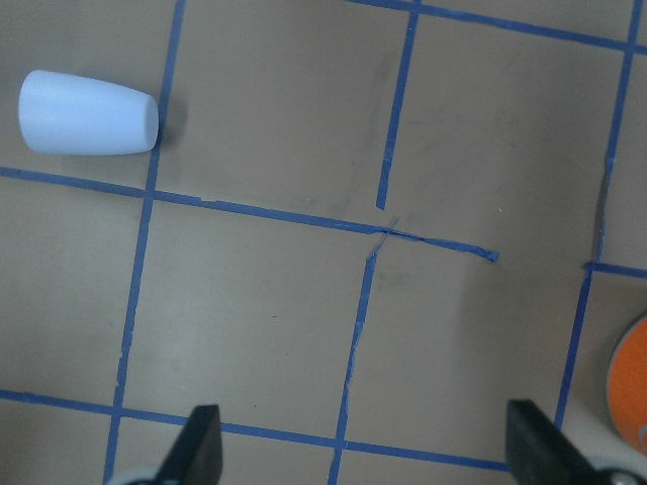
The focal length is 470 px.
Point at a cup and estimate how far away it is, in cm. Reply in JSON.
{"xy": [71, 115], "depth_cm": 42.5}
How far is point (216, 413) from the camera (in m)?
0.14
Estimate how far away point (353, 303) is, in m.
0.51
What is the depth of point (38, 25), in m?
0.49
